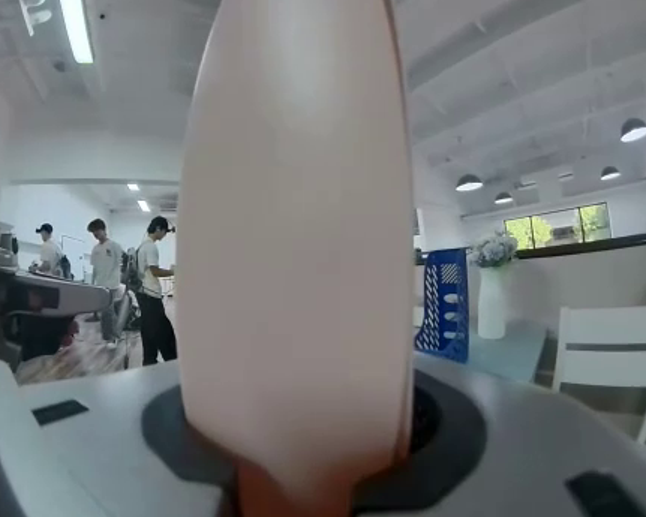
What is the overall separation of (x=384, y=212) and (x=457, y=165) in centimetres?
632.0

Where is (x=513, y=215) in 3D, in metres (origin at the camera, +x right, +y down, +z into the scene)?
(5.037, -1.022, 4.901)

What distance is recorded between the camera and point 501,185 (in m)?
4.993

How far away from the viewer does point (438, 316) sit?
0.590m

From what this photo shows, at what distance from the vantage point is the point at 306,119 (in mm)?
45

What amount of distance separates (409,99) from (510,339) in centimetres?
405.5

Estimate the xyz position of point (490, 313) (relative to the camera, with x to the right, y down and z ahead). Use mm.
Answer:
(542, 191, 640)

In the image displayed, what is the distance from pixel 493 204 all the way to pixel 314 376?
7.227 m

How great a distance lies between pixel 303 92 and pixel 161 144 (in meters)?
4.245

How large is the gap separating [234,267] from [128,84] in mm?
3685

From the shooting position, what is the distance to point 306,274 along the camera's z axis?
0.152 feet

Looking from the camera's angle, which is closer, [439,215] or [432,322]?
[432,322]

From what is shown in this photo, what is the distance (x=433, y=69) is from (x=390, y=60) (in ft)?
12.956

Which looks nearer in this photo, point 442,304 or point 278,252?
point 278,252

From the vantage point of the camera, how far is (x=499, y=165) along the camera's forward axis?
4.565 metres

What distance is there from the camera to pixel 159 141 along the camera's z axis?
2.834 meters

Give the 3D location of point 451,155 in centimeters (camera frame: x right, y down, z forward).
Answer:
(304.0, -235.0, 454.4)

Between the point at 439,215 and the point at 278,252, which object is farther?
the point at 439,215

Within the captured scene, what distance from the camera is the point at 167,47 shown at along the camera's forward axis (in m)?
1.488

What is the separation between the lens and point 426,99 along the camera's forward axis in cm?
313.9

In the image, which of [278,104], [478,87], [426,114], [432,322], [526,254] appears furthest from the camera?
[426,114]

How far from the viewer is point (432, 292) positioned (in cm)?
57.4

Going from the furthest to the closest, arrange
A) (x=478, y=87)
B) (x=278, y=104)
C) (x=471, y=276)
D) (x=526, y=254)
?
(x=478, y=87) > (x=471, y=276) > (x=526, y=254) > (x=278, y=104)
